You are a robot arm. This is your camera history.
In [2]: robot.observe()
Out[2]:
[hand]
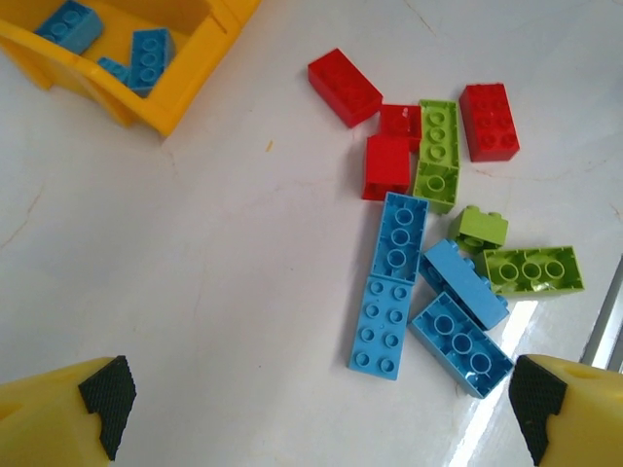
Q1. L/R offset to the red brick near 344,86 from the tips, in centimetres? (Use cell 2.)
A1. 2.3 cm right, roughly.

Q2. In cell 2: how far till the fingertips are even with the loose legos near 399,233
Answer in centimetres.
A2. About 17.9 cm.

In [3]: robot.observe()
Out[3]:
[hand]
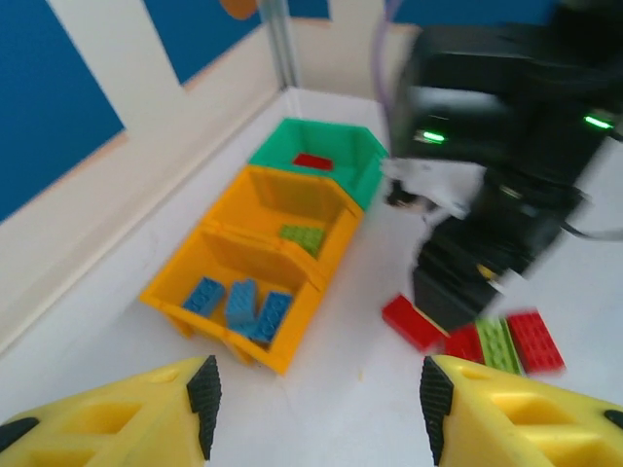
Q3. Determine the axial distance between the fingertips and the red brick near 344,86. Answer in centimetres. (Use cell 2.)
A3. Roughly 26.7 cm.

